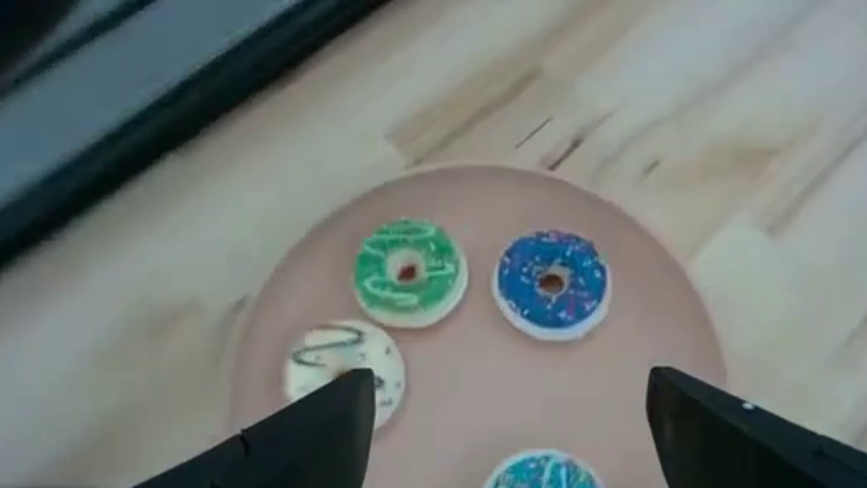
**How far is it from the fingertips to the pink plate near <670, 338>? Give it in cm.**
It measures 12.7 centimeters.

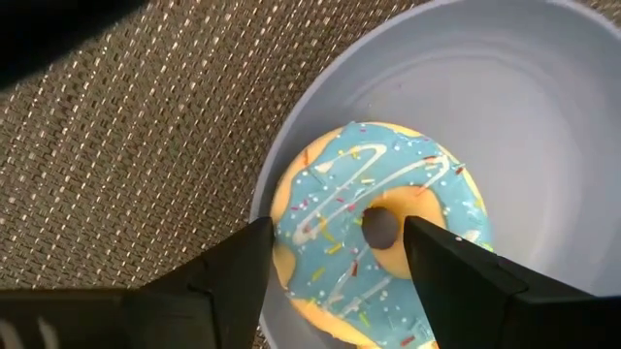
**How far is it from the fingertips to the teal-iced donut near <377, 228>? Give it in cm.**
It measures 1.8 centimeters.

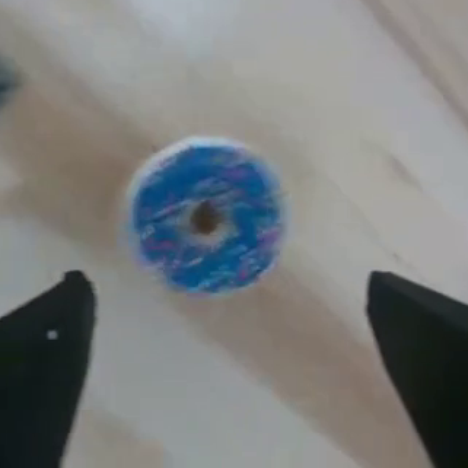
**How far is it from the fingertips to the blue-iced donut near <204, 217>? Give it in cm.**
It measures 3.6 centimeters.

